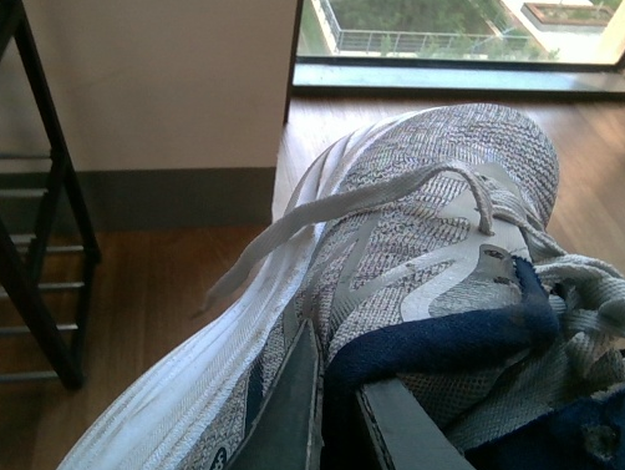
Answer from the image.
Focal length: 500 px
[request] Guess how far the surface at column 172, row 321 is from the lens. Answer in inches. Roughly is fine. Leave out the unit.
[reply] 27
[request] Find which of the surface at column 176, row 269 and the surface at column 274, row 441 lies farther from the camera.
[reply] surface at column 176, row 269
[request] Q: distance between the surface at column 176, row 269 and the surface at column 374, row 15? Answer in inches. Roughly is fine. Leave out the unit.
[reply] 28
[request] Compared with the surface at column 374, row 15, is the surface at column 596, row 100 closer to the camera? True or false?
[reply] False
